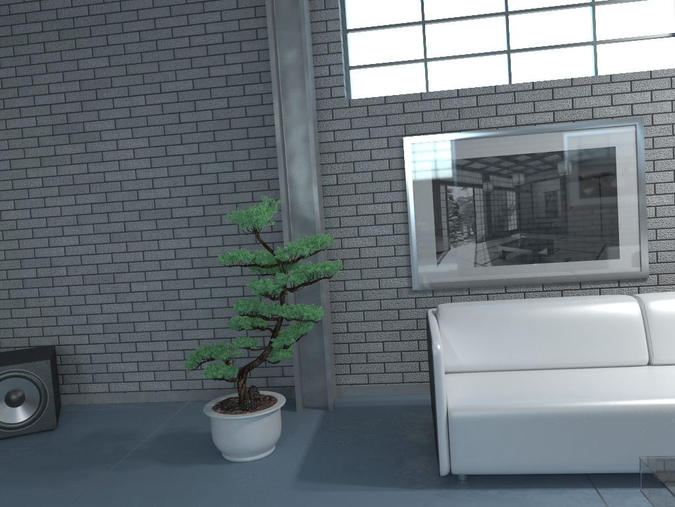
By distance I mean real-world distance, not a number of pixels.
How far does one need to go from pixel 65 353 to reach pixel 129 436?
109 centimetres

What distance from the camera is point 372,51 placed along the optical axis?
403 cm

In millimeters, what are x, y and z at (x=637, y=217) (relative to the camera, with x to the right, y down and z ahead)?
(1891, -227, 3689)

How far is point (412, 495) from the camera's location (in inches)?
101

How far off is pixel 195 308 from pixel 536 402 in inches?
96.9

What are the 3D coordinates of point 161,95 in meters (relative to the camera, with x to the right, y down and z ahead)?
(-1.21, -1.09, 4.04)

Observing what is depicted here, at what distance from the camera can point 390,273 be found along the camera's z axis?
393 centimetres

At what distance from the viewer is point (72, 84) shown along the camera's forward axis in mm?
4112

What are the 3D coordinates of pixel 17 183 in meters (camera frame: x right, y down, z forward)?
(-2.31, -0.51, 4.22)

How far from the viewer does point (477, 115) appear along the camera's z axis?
12.4 ft

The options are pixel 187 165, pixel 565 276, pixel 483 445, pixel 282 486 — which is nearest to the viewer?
pixel 483 445

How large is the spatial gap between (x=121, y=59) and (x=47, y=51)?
551 mm

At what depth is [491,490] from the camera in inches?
100

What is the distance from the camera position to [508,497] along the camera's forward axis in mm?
2482

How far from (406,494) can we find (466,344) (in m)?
0.87

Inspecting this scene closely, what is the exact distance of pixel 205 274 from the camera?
4.09 metres

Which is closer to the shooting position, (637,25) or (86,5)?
(637,25)

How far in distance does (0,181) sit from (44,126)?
0.52 m

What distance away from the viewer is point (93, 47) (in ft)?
13.4

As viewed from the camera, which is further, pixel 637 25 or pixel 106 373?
pixel 106 373

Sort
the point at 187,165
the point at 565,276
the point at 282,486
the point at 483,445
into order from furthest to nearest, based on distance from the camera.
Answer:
the point at 187,165 > the point at 565,276 > the point at 282,486 > the point at 483,445

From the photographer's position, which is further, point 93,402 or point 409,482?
point 93,402

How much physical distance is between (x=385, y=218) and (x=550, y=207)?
1.06 m
